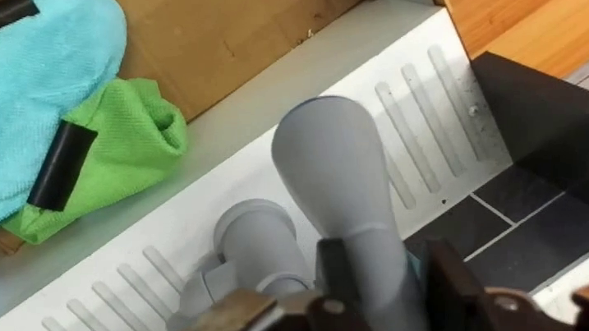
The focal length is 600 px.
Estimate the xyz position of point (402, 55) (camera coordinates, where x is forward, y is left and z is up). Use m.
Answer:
(0.347, -0.061, 0.062)

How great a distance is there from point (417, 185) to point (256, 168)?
10.4 centimetres

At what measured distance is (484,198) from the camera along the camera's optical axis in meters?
0.38

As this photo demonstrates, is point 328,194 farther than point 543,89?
No

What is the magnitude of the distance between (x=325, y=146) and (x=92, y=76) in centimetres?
20.2

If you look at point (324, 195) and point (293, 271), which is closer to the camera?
point (324, 195)

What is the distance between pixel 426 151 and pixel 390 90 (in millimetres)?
47

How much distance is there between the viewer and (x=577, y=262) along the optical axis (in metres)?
0.30

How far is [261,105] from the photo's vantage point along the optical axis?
1.240 ft

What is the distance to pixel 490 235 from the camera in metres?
0.35

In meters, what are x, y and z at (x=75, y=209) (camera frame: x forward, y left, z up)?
(0.342, 0.125, -0.025)

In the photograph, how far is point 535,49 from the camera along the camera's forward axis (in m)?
0.37

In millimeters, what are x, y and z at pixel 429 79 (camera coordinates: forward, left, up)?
(355, -78, 50)

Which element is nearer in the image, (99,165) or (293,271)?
(293,271)

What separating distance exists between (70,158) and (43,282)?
78 mm

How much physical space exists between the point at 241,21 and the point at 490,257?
0.723 feet

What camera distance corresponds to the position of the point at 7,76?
1.169 feet

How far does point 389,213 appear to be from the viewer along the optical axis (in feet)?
0.59

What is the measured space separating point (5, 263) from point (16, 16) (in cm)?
15.6

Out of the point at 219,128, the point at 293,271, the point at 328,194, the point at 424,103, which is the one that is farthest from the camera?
the point at 219,128

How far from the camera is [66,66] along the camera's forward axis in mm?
347

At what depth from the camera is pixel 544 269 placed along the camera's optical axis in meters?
0.31

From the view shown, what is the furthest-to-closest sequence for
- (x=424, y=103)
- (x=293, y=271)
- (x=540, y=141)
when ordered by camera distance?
(x=424, y=103)
(x=540, y=141)
(x=293, y=271)
